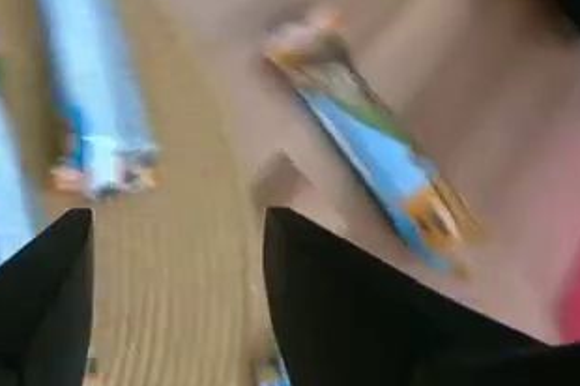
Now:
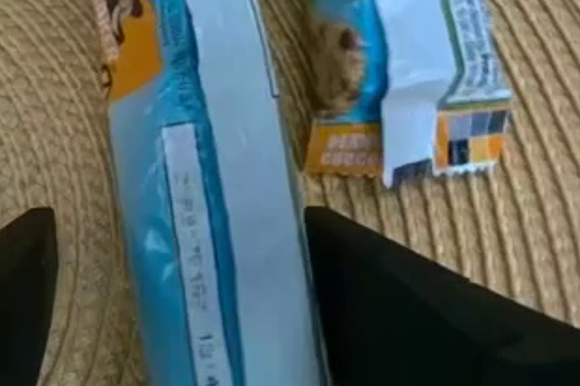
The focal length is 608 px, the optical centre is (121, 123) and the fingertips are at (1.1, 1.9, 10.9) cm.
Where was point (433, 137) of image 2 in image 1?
[112, 171]
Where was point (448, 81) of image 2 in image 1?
[117, 143]
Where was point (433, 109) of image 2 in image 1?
[110, 157]
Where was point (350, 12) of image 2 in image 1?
[67, 113]
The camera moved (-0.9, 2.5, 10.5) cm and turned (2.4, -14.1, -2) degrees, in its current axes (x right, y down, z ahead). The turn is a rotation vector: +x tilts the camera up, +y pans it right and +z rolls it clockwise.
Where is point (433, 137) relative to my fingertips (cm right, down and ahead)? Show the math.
Same point in image 1: (112, 171)
Lens distortion: small
Without the rotation = (112, 171) rotated by (-2.4, 14.1, 2) degrees = (262, 201)
Parallax in x = 262 - 433 = -171 px
Pixels from centre = 262 - 121 = 141 px
Depth = (focal length * move right - pixels from centre * move ahead) / parallax = (608 * (-0.9) - 141 * 10.5) / (-171) = (-547.2 - 1480.5) / (-171) = -2027.7 / (-171) = 11.9 cm
Right of the camera = (x - centre x) * depth / focal length = (433 - 121) * 11.9 / 608 = 6.1 cm
Down from the camera = (y - centre y) * depth / focal length = (137 - 123) * 11.9 / 608 = 0.3 cm
From the fingertips = (right, down, depth) - fingertips = (6.1, 0.3, 11.9) - (1.1, 1.9, 10.9) = (5.0, -1.6, 1.0) cm
Is that point where the fingertips would close? no
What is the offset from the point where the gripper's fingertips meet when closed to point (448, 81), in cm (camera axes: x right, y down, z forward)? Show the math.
Same point in image 1: (117, 143)
Lens distortion: small
Without the rotation = (117, 143) rotated by (-2.4, 14.1, 2) degrees = (268, 172)
Parallax in x = 268 - 448 = -180 px
Pixels from centre = 268 - 121 = 147 px
Depth = (focal length * move right - pixels from centre * move ahead) / parallax = (608 * (-0.9) - 147 * 10.5) / (-180) = (-547.2 - 1543.5) / (-180) = -2090.7 / (-180) = 11.6 cm
Right of the camera = (x - centre x) * depth / focal length = (448 - 121) * 11.6 / 608 = 6.2 cm
Down from the camera = (y - centre y) * depth / focal length = (81 - 123) * 11.6 / 608 = -0.8 cm
From the fingertips = (right, down, depth) - fingertips = (6.2, -0.8, 11.6) - (1.1, 1.9, 10.9) = (5.1, -2.7, 0.7) cm
Is that point where the fingertips would close? no
